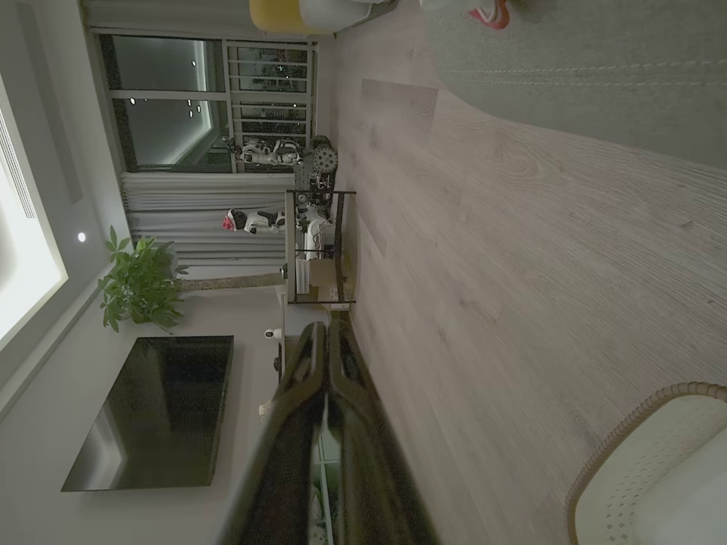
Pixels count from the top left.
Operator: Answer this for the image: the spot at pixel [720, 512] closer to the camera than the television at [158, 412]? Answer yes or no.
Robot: Yes
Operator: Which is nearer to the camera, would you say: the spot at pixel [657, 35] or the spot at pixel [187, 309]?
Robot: spot at pixel [657, 35]
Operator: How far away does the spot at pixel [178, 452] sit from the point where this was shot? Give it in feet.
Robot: 6.4
